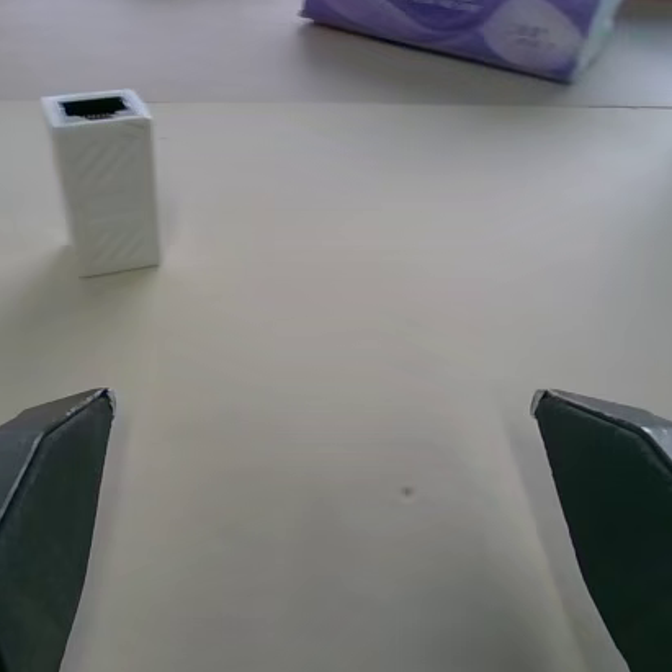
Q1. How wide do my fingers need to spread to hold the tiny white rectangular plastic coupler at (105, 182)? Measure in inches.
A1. 0.8

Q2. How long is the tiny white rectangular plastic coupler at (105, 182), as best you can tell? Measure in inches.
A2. 1.6

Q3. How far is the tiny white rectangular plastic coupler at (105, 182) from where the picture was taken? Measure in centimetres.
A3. 13.9

